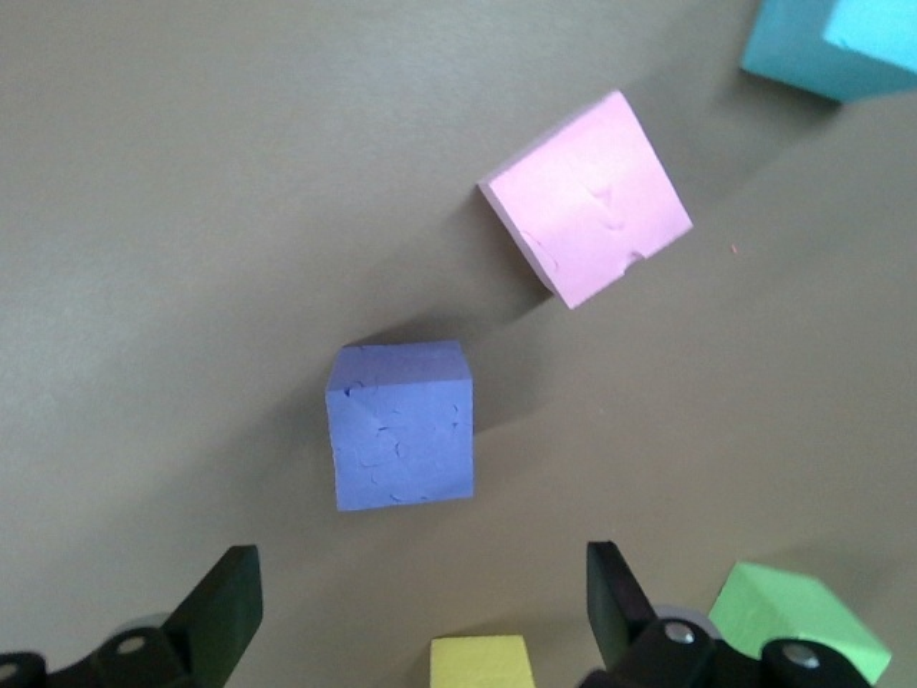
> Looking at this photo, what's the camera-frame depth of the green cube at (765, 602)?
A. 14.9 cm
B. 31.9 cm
B.
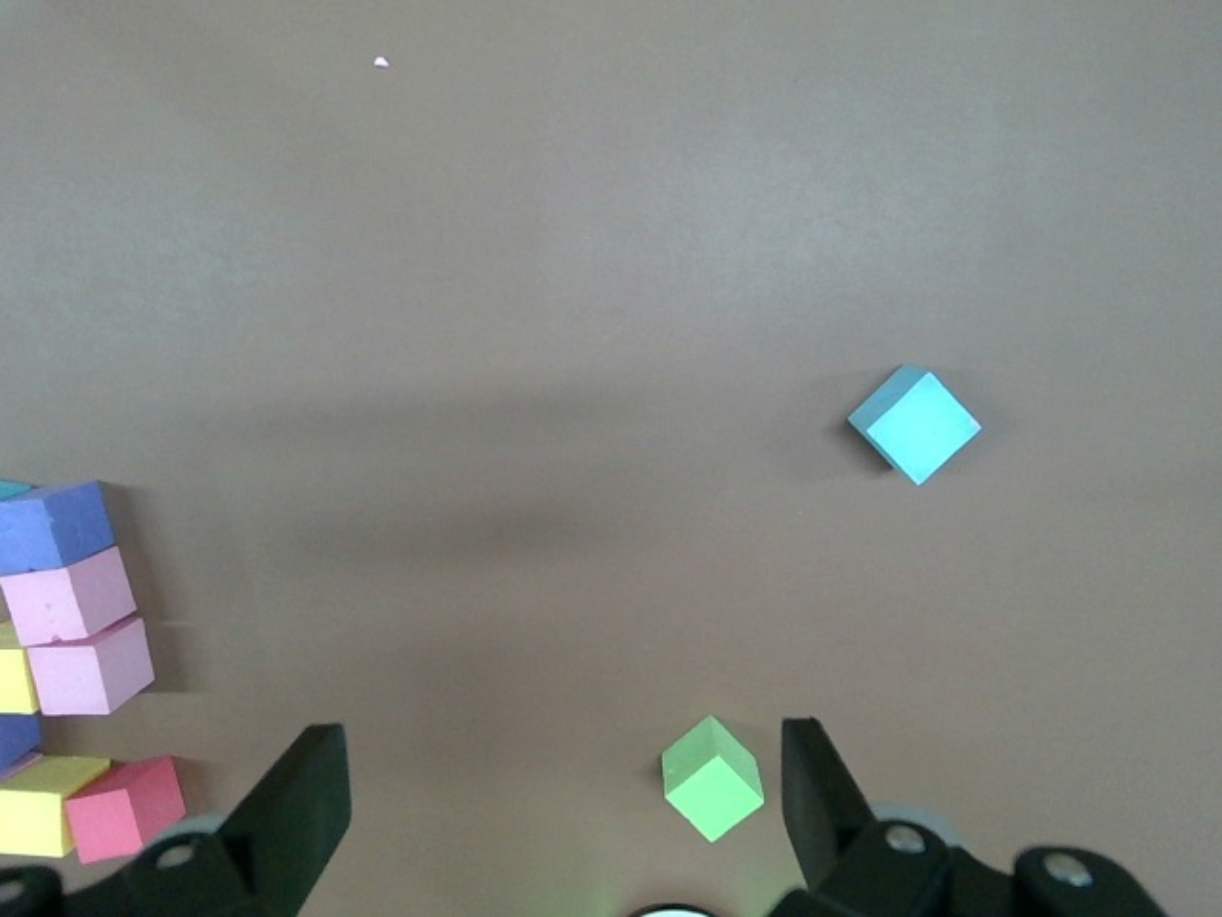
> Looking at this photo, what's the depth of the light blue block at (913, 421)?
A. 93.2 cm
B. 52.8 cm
B.
